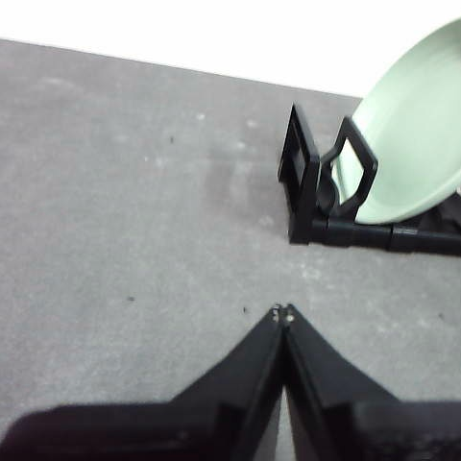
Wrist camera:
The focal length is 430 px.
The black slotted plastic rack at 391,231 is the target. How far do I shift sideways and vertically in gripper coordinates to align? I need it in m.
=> 0.093 to the right and 0.059 down
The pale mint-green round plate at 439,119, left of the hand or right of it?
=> right
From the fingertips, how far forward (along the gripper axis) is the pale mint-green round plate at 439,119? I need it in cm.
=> 26.8
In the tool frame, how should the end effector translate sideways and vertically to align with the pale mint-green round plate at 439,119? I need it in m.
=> 0.134 to the right and 0.030 up
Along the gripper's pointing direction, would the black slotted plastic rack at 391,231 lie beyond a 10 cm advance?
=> Yes.
